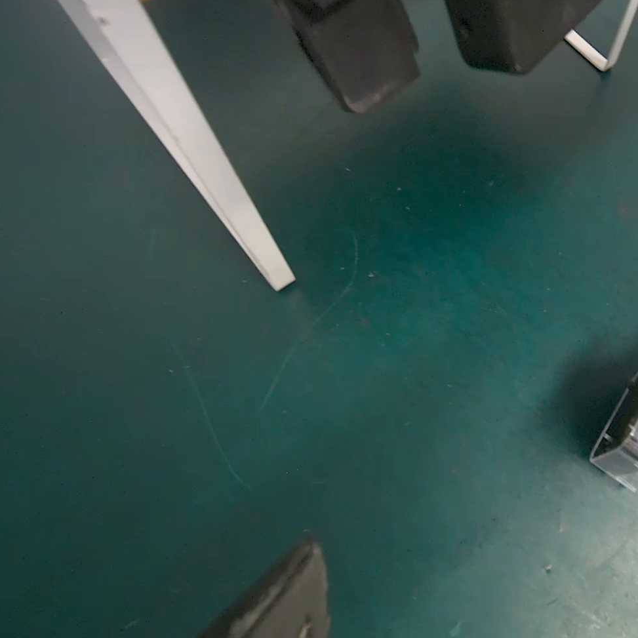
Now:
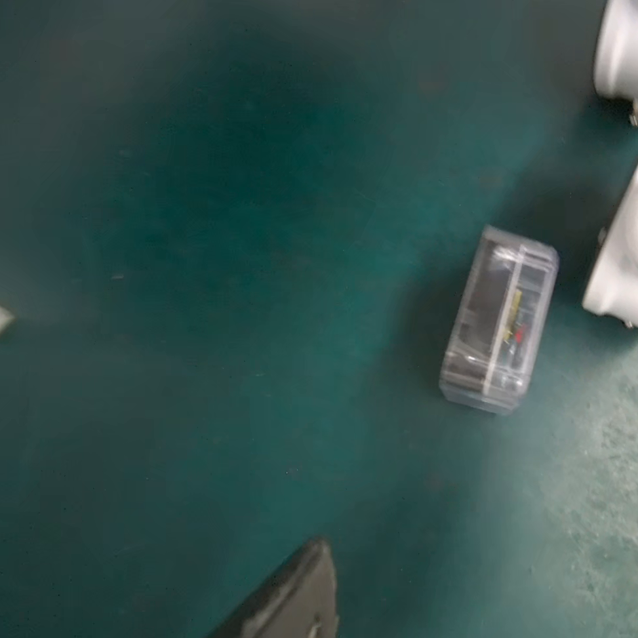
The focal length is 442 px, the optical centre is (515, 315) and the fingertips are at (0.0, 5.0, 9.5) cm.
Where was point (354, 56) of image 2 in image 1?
[571, 170]
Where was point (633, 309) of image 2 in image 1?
out of view
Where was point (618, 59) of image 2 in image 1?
out of view
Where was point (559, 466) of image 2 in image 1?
out of view
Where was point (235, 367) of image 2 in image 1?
[434, 373]
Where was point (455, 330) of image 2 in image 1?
out of view
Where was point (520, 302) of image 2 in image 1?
out of view
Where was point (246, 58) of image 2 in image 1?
[494, 147]
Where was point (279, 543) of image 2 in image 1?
[429, 524]
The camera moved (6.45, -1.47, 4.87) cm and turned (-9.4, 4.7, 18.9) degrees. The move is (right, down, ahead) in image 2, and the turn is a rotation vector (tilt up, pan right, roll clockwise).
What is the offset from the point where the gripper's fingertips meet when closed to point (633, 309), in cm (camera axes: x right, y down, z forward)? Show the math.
Same point in image 1: out of view, so can't triangulate
Estimated depth ≈ 16.7 cm
Right of the camera = (x - centre x) × depth / focal length = (633 - 515) × 16.7 / 442 = 4.5 cm
Down from the camera = (y - centre y) × depth / focal length = (309 - 315) × 16.7 / 442 = -0.2 cm
Offset = (right, down, depth) - fingertips = (4.5, -0.2, 16.7) - (0.0, 5.0, 9.5) = (4.5, -5.2, 7.2) cm
Between the fingers? no
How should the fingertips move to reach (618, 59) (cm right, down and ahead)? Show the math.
Same point in image 1: out of view, so can't triangulate
Estimated depth ≈ 20.2 cm
Right of the camera ≈ 4.7 cm
Down from the camera ≈ -11.0 cm
Offset = (right, down, depth) - fingertips = (4.7, -11.0, 20.2) - (0.0, 5.0, 9.5) = (4.7, -16.0, 10.7) cm
Between the fingers? no
